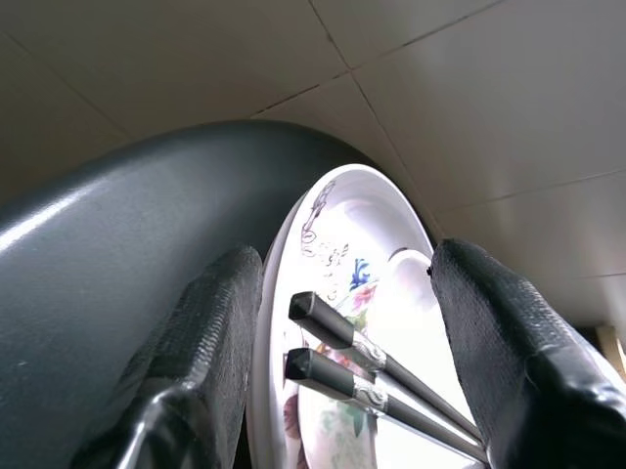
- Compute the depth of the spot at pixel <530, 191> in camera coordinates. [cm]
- About 38.6 cm
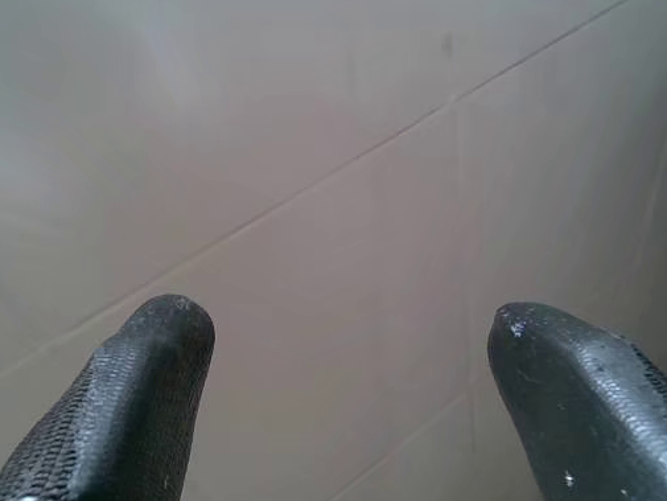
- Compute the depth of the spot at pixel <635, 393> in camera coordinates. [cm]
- About 6.5 cm
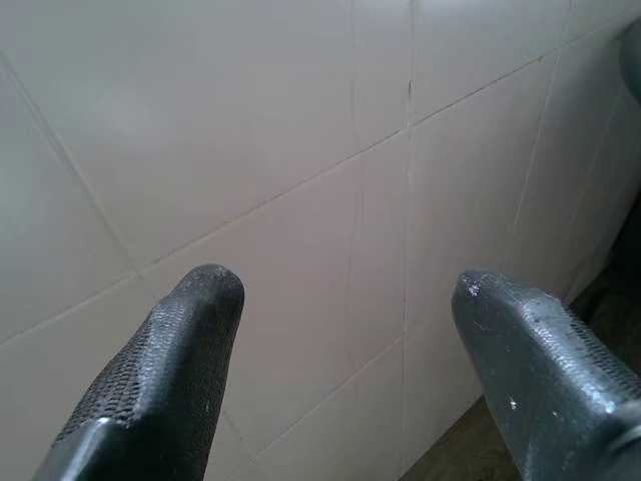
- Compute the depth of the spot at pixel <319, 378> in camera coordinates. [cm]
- About 37.7 cm
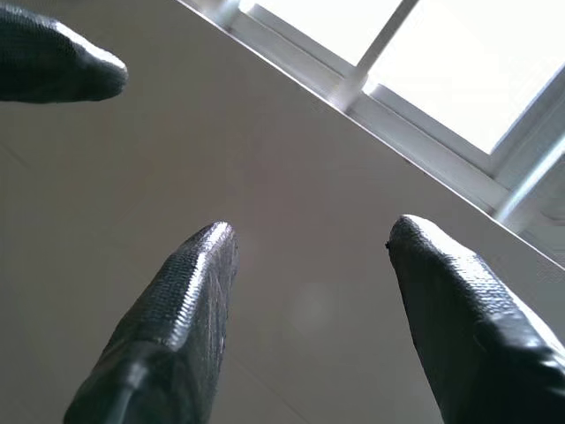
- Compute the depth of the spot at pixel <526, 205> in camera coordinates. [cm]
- About 32.7 cm
